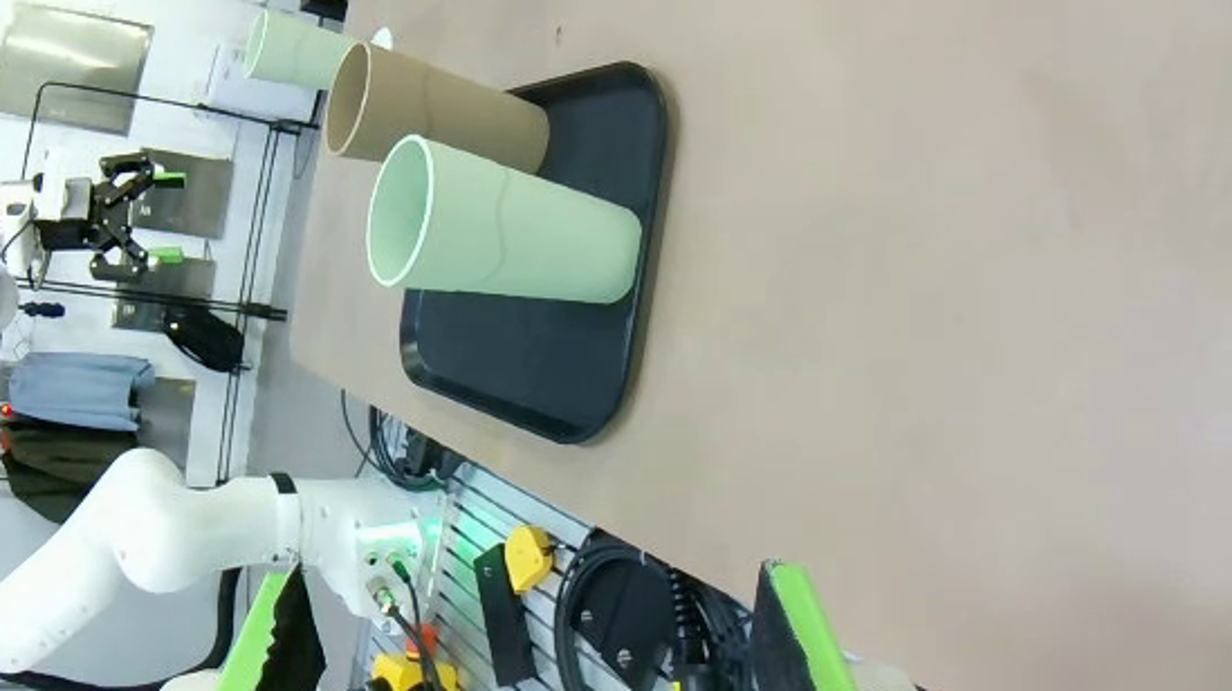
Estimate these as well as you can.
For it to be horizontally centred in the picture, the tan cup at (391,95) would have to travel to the right.
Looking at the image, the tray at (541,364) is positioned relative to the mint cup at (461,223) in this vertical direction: down.
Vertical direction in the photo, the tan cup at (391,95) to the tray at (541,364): down.
